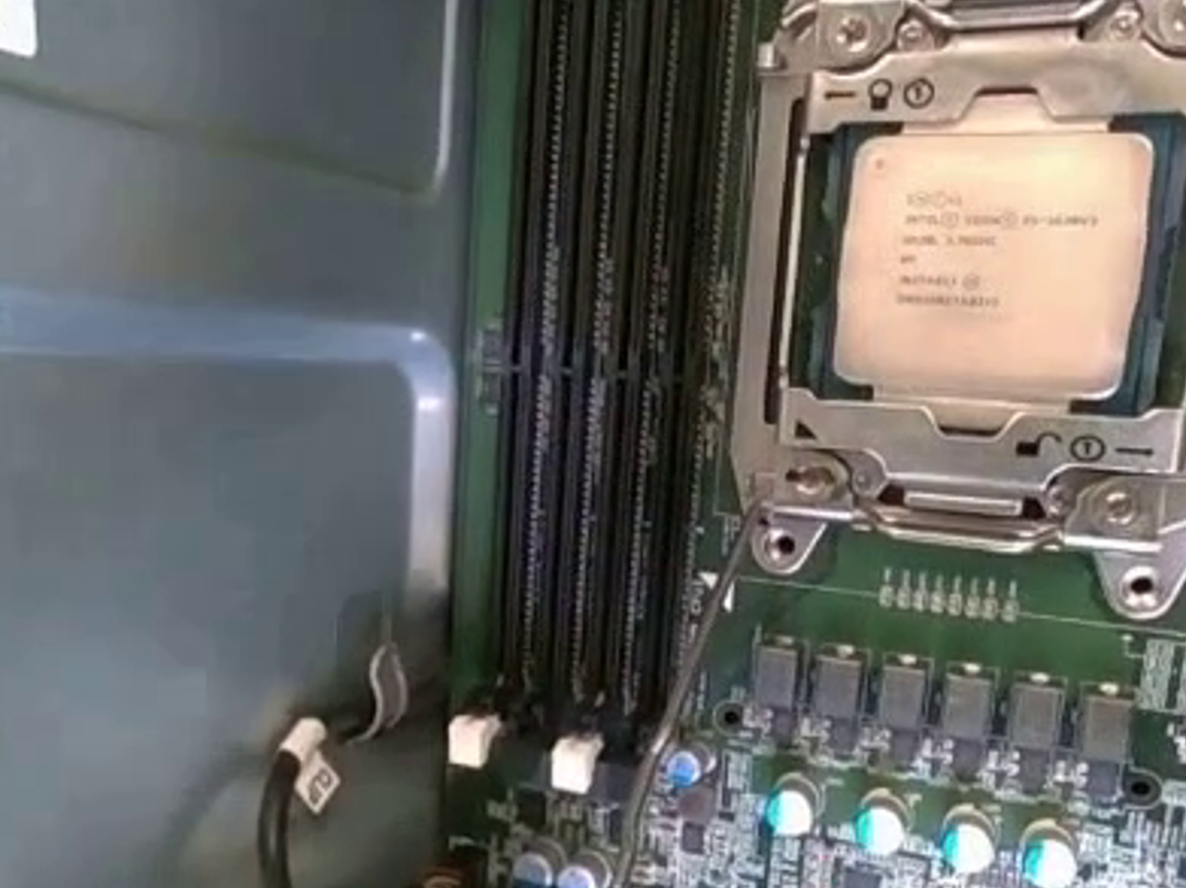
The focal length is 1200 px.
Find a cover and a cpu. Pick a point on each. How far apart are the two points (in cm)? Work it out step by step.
Cover: at (981, 471), depth ≈ 18.5 cm
Cpu: at (990, 219), depth ≈ 17.7 cm
Gap across the image ≈ 3.7 cm
Depth gap = 18.5 − 17.7 = 0.8 cm
Distance = √(gap across the image² + depth gap²) = √(3.7² + 0.8²) = 3.8 cm
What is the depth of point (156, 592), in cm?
16.5
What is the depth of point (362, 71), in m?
0.187
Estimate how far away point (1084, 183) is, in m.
0.172
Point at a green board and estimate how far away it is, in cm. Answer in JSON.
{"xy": [953, 847], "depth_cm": 19.3}
